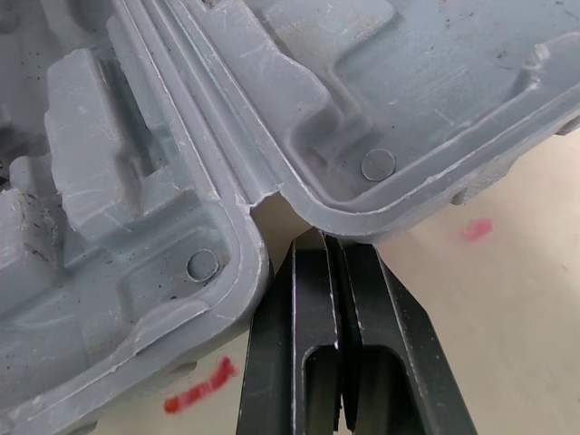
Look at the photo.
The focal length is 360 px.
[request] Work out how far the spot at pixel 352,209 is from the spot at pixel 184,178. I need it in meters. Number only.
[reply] 0.048
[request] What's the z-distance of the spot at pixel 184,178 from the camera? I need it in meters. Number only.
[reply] 0.094
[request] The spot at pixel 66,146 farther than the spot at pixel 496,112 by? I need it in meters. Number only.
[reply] 0.037
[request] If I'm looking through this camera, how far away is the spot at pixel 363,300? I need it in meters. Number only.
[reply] 0.064
